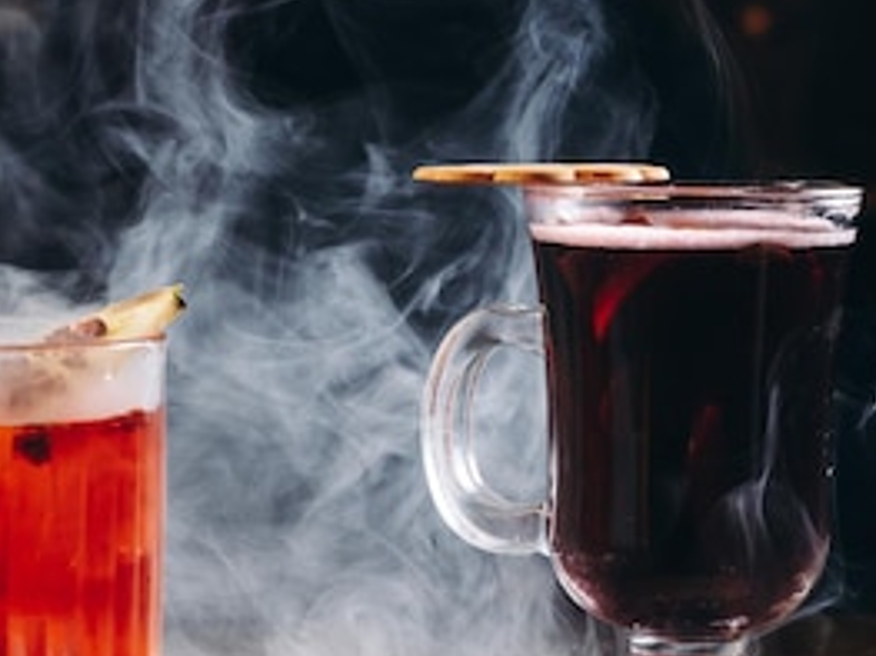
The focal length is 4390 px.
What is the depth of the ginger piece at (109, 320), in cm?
96.4
